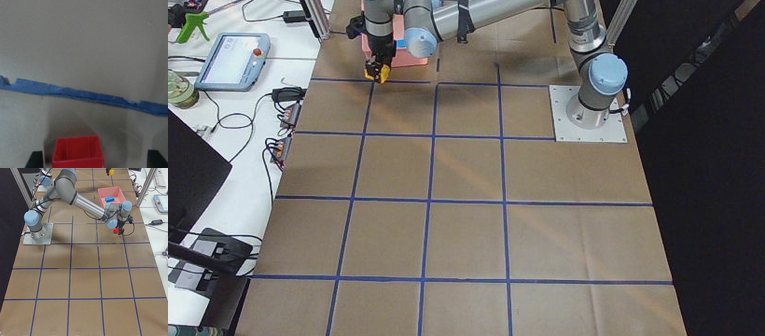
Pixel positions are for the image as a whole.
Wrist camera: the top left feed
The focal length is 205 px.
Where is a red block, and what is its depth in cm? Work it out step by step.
Position in the image: (79, 161)
Edge pixels: (52, 164), (104, 162)
Apparent size = sqrt((104 - 52)**2 + (164 - 162)**2) = 52 px
Real size ~ 3.1 cm
Depth = focal length * real size / apparent size = 205 * 3.1 / 52 = 12.2 cm
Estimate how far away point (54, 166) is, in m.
0.121
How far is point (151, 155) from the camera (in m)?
0.140
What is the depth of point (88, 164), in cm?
12.1
